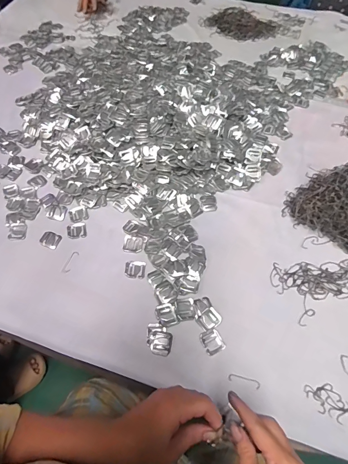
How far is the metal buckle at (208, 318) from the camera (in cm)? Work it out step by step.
Endpoints: (201, 326), (218, 312)
Real span ≈ 3.5 cm
Span in the image = √((218 − 201)² + (326 − 312)²) = 22 px
Focal length ≈ 320 px
Distance from the camera = focal length × real span / span in the image = 320 × 3.5 / 22 = 50.9 cm
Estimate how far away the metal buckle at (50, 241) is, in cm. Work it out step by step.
Endpoints: (42, 235), (58, 244)
Real span ≈ 3.5 cm
Span in the image = √((58 − 42)² + (244 − 235)²) = 18 px
Distance from the camera = focal length × real span / span in the image = 320 × 3.5 / 18 = 62.2 cm
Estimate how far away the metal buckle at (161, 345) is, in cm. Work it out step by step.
Endpoints: (162, 331), (162, 356)
Real span ≈ 3.8 cm
Span in the image = 356 − 331 = 25 px
Distance from the camera = focal length × real span / span in the image = 320 × 3.8 / 25 = 48.6 cm
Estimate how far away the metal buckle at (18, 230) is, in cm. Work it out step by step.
Endpoints: (8, 231), (26, 231)
Real span ≈ 3.4 cm
Span in the image = 26 − 8 = 18 px
Distance from the camera = focal length × real span / span in the image = 320 × 3.4 / 18 = 60.4 cm
